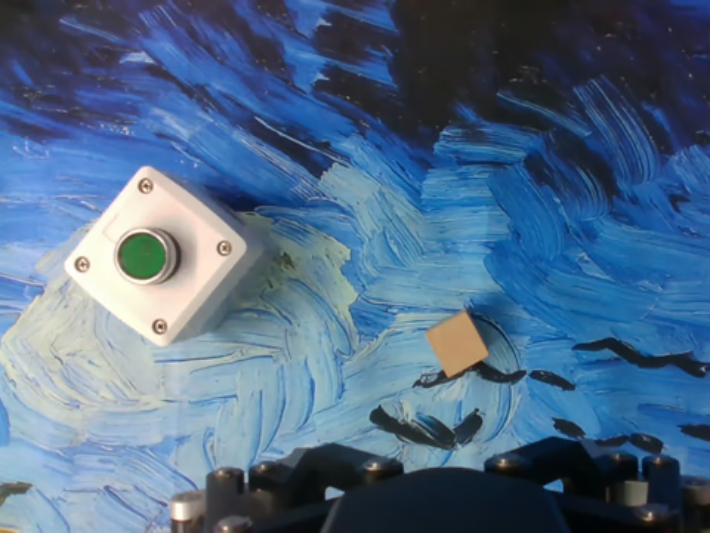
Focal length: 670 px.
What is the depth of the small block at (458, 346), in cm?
40.2
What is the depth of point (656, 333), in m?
0.422
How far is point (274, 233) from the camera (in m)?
0.419
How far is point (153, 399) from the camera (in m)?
0.417
